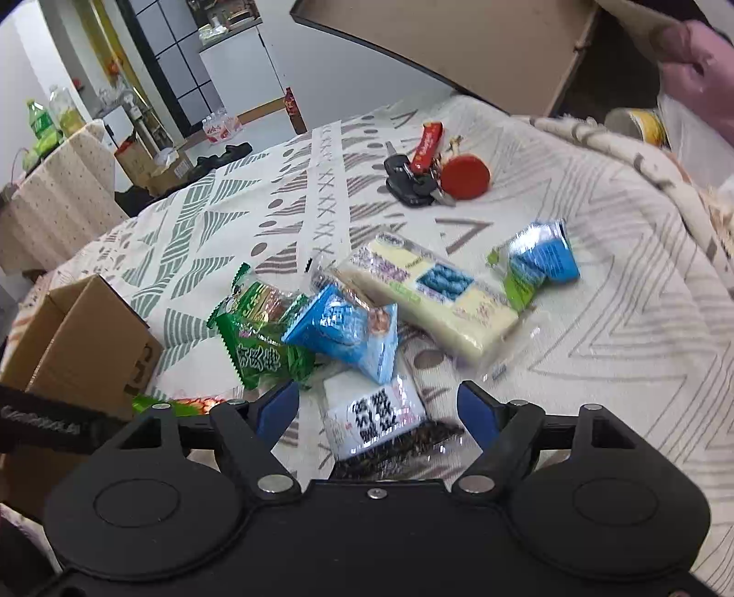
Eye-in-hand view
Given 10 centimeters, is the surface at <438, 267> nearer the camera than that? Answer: No
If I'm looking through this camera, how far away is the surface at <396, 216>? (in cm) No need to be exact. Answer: About 29 centimeters from the camera.
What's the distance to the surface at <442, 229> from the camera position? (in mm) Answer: Close to 260 millimeters.
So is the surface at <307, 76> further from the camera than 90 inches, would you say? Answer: No
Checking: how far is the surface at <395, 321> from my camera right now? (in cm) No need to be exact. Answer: Roughly 18 centimeters from the viewpoint.
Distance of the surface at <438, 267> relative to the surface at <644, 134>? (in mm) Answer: I get 295 millimeters.
